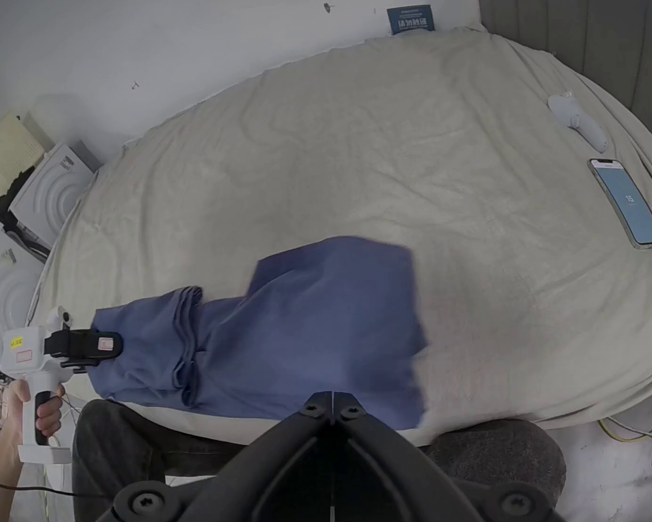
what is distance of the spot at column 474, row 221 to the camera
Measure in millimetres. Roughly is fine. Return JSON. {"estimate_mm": 252}
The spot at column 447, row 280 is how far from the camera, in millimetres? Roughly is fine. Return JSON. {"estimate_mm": 233}
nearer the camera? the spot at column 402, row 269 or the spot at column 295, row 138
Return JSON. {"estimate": "spot at column 402, row 269"}
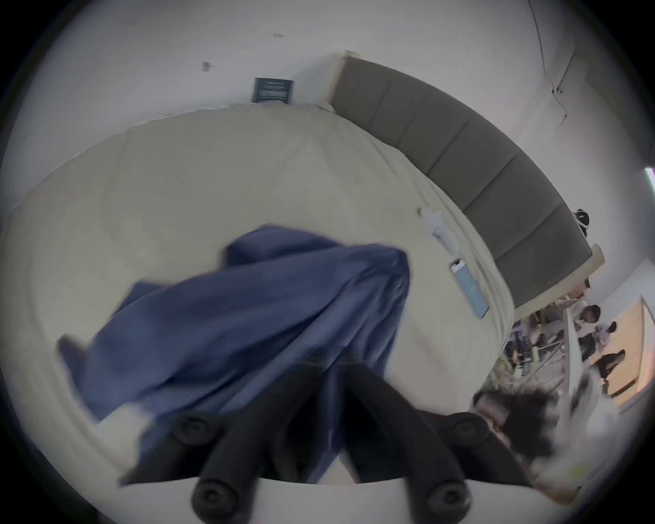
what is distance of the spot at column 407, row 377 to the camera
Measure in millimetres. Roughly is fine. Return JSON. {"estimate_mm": 226}
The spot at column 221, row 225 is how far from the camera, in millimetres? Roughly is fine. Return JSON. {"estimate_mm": 281}
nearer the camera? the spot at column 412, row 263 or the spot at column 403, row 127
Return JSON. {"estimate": "spot at column 412, row 263"}
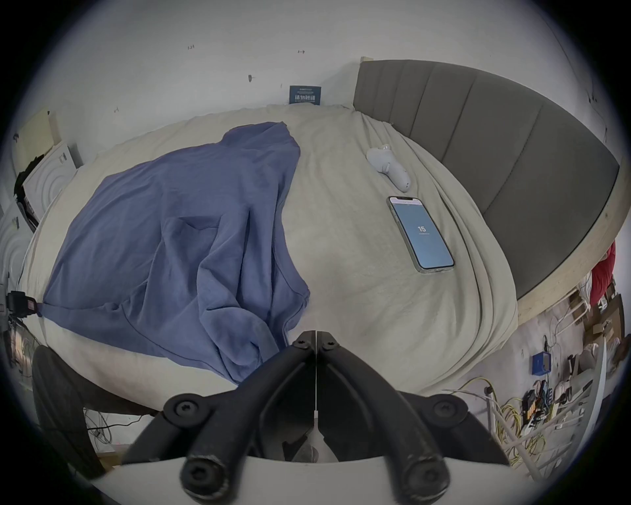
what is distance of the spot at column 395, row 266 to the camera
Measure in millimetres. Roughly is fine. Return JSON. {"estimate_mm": 219}
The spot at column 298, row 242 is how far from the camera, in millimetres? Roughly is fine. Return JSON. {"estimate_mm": 229}
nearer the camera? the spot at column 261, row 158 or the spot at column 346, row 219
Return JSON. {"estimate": "spot at column 346, row 219"}
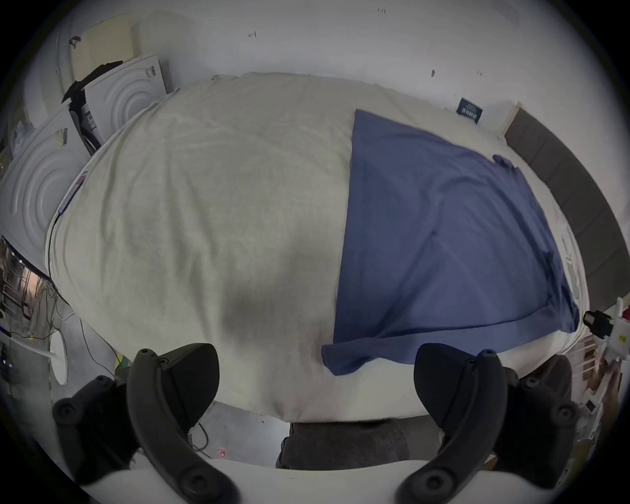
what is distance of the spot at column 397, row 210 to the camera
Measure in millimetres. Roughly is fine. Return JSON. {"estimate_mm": 181}
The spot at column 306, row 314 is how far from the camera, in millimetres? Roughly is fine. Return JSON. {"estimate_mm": 139}
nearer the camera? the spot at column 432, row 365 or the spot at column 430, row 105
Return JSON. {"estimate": "spot at column 432, row 365"}
